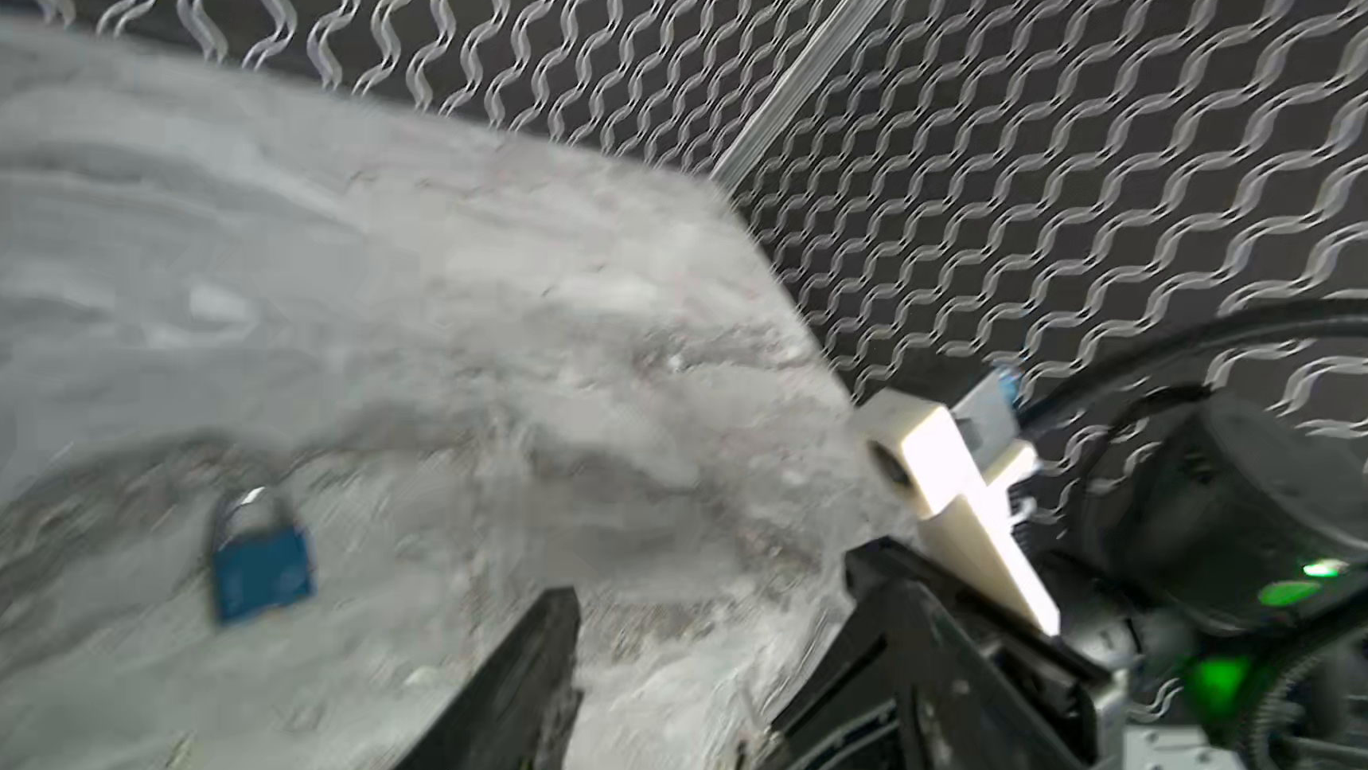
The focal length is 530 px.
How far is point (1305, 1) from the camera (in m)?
0.489
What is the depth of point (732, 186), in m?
0.952
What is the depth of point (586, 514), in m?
0.410
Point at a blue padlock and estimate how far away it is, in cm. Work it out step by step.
Location: (260, 567)
Edge pixels: (238, 492), (269, 610)
Size in the image = √((269 − 238)² + (610 − 492)²) = 122 px
Real size ≈ 6.5 cm
Distance from the camera = focal length × real size / size in the image = 530 × 6.5 / 122 = 28.2 cm
